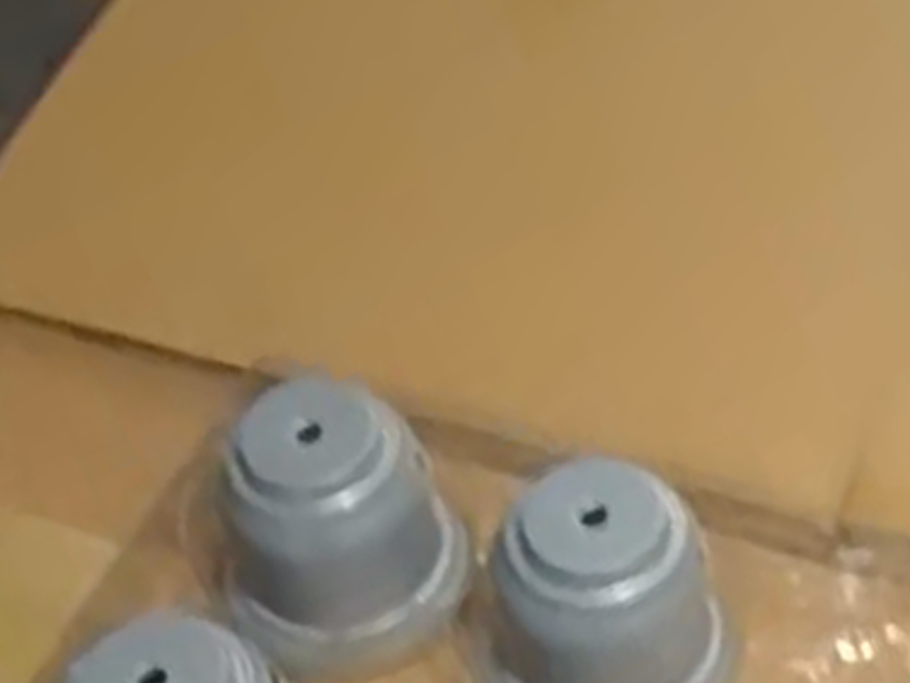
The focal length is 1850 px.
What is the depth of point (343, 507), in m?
0.63
